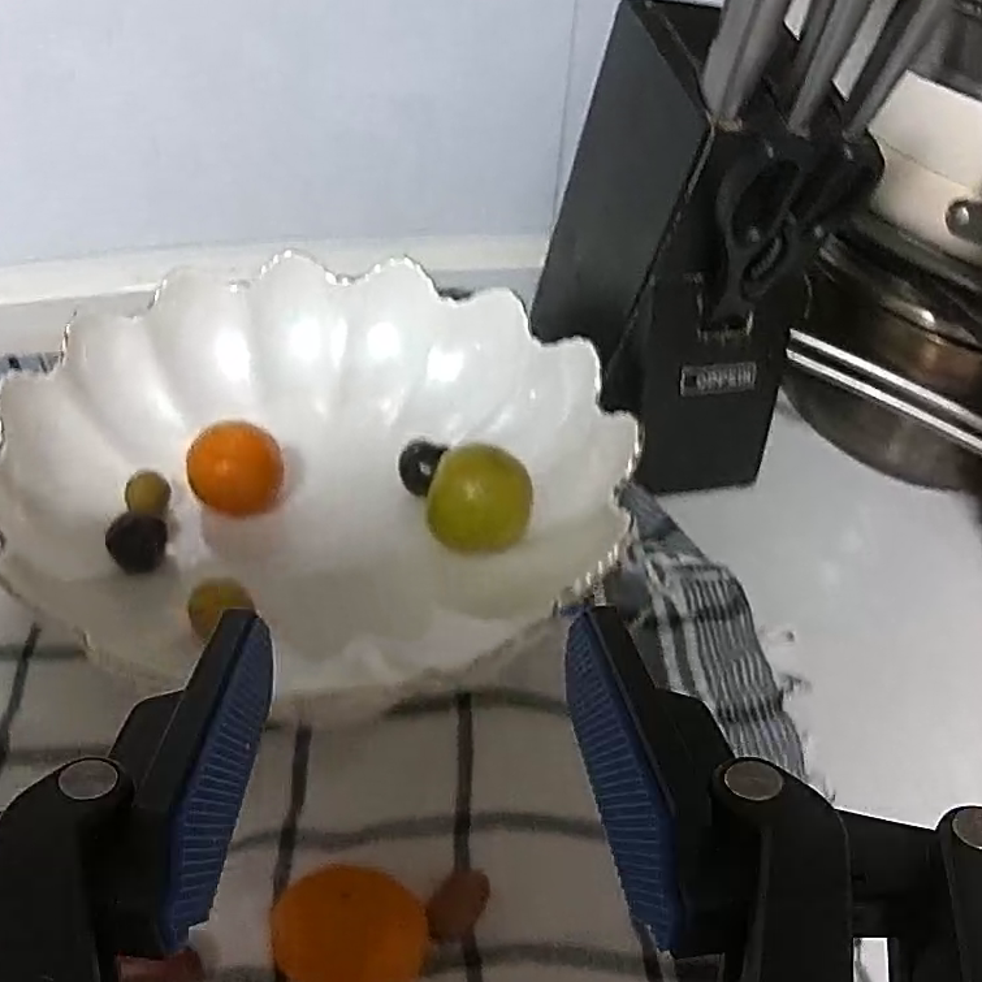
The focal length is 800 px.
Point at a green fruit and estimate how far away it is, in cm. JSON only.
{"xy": [483, 487], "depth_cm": 32.9}
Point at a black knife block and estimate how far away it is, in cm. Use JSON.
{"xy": [635, 263], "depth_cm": 34.5}
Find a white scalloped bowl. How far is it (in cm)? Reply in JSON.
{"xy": [353, 368], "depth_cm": 43.8}
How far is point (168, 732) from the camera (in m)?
0.085
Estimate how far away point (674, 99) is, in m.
0.290
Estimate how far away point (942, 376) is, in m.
0.365
